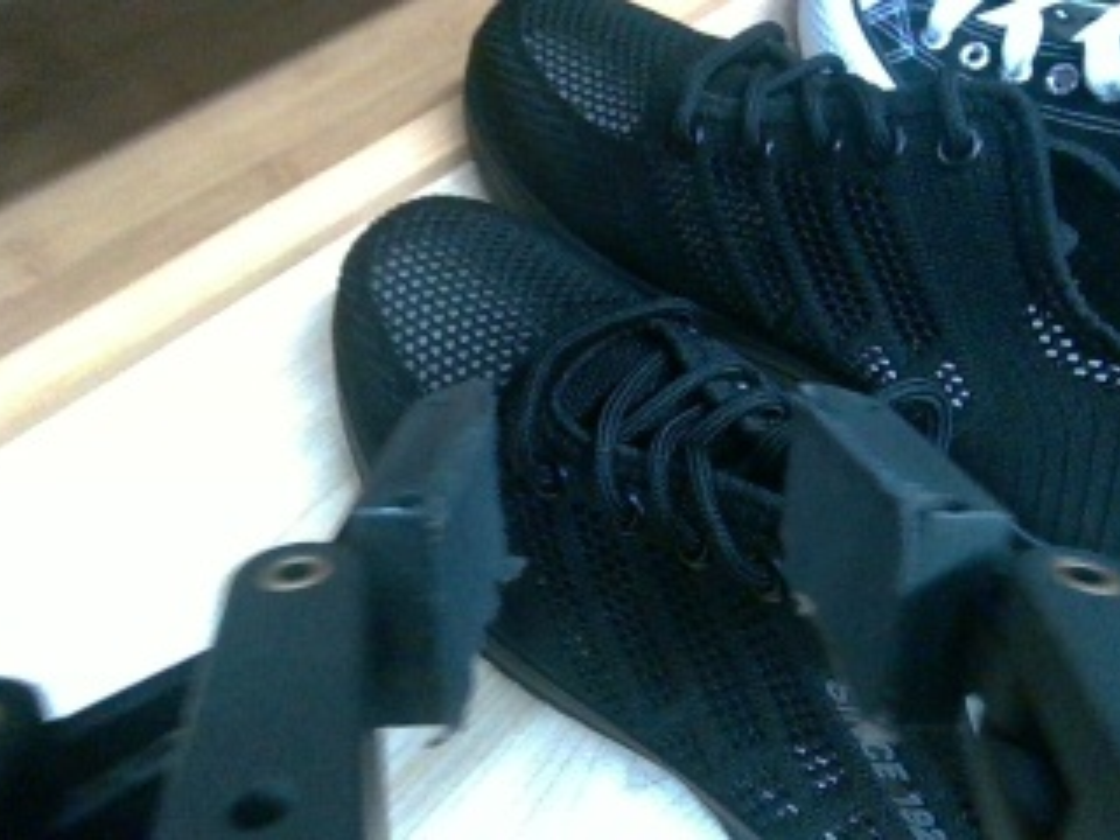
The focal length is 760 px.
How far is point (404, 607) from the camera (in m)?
0.077
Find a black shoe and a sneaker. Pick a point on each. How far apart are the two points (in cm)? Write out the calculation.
Black shoe: pixel (649, 631), depth ≈ 17.0 cm
Sneaker: pixel (1083, 341), depth ≈ 17.3 cm
Offset in the image plane ≈ 12.0 cm
Depth offset = 17.3 − 17.0 = 0.3 cm
Straight-line distance = √(offset in the image plane² + depth offset²) = √(12.0² + 0.3²) = 12.0 cm
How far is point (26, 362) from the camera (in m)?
0.229
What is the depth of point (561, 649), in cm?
18.0
